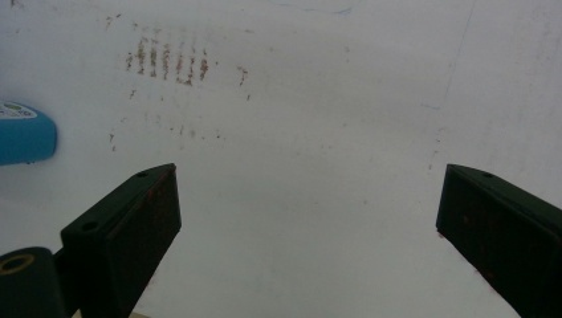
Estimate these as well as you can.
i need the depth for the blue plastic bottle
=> 22.4cm
